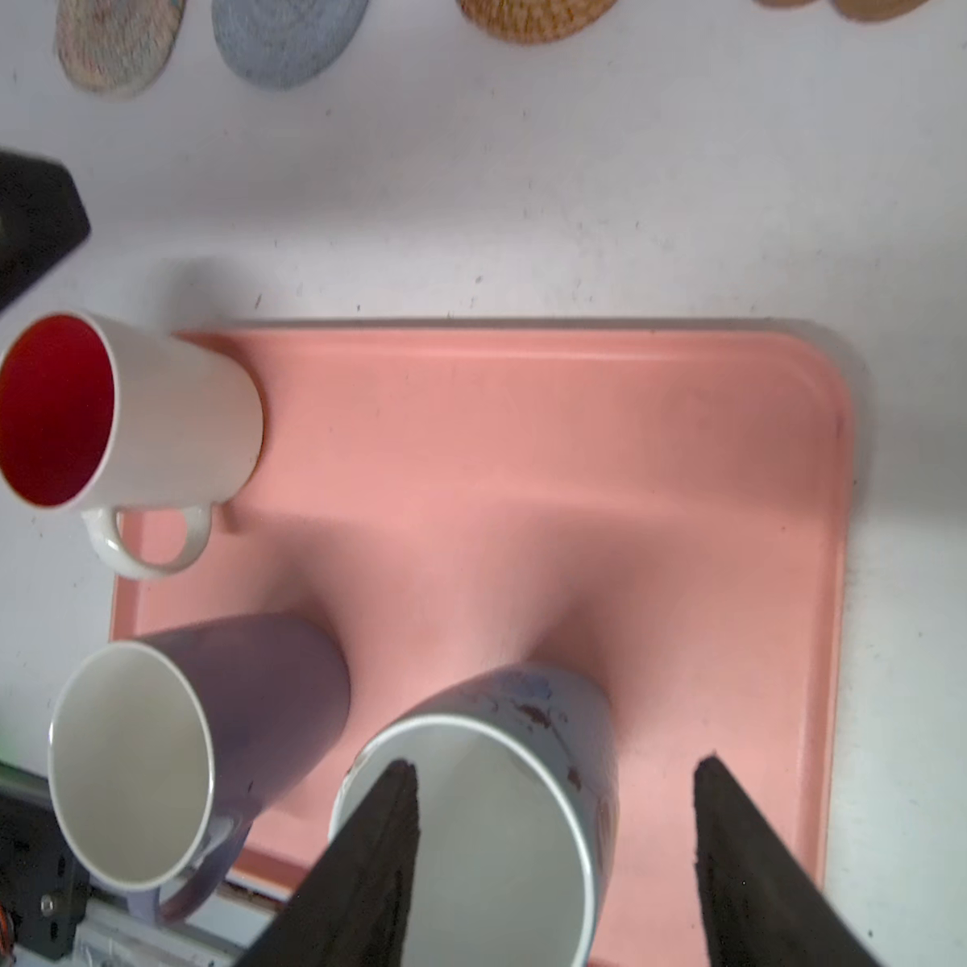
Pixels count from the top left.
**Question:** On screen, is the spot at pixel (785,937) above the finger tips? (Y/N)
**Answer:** N

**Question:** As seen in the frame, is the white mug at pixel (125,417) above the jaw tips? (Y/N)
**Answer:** Y

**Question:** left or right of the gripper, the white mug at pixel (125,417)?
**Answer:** left

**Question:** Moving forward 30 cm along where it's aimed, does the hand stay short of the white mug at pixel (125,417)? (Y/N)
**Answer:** N

